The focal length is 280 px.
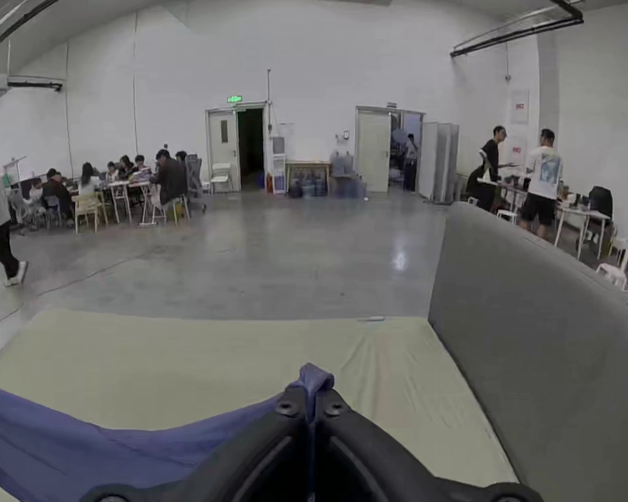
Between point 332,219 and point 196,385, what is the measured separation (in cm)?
392.1

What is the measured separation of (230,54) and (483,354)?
721.1 centimetres

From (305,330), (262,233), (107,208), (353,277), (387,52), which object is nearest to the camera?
(305,330)

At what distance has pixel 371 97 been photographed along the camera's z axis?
5.998 meters

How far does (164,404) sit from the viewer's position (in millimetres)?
685

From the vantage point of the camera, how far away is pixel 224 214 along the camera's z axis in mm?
4720

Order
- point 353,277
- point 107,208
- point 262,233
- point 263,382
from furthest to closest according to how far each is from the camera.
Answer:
point 107,208 → point 262,233 → point 353,277 → point 263,382

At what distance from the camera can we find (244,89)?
577.5 centimetres

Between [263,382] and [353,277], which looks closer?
[263,382]

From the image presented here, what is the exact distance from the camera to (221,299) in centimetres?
220.6

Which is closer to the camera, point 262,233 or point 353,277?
point 353,277

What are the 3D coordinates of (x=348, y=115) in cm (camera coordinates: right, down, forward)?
(80.2, -316.4, 613.6)

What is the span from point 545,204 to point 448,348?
354.7 cm

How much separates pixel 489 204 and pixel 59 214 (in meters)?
7.866

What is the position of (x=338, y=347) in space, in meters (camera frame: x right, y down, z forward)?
(0.087, 0.344, 0.966)

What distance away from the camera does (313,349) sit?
95.8 centimetres

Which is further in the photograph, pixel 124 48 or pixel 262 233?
pixel 124 48

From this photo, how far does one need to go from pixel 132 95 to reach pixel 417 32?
7170 millimetres

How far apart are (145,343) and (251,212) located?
413.2 centimetres

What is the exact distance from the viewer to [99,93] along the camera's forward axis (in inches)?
208.65

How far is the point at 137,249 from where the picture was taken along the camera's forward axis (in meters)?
3.241

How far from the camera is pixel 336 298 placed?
2.262 meters

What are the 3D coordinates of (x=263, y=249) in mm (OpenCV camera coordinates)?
(-585, -17, 3273)
